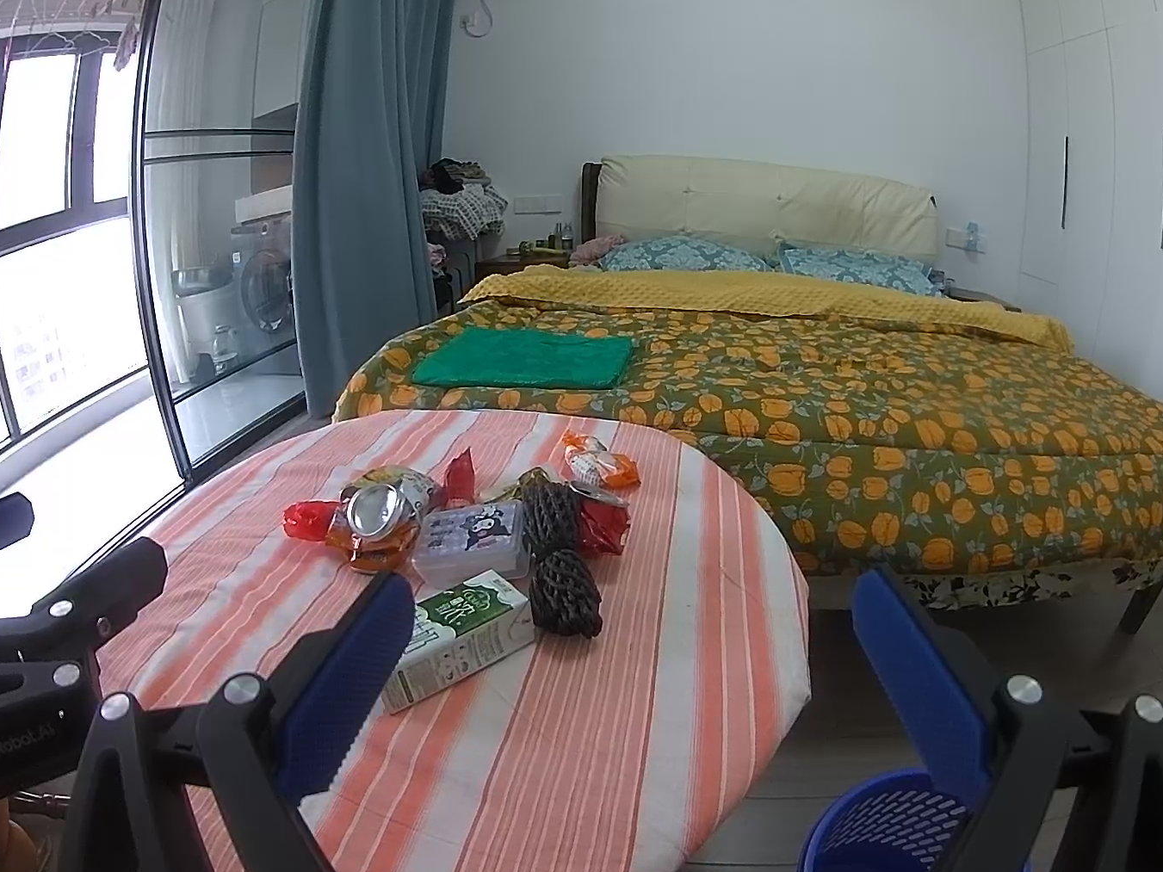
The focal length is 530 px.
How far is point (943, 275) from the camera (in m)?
2.163
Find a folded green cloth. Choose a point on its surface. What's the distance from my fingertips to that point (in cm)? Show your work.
Where the fingertips would meet: pixel (634, 578), depth ≈ 12.9 cm
Folded green cloth: pixel (528, 360), depth ≈ 91.6 cm
Ahead = object depth − fingertip depth = 91.6 − 12.9 = 78.7 cm
Right of the fingertips ≈ -17.8 cm
Down from the fingertips ≈ -16.3 cm
Distance = √(ahead² + right² + down²) = √(78.7² + (-17.8)² + (-16.3)²) = 82.3 cm
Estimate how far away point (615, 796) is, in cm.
24.2
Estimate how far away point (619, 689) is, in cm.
31.7
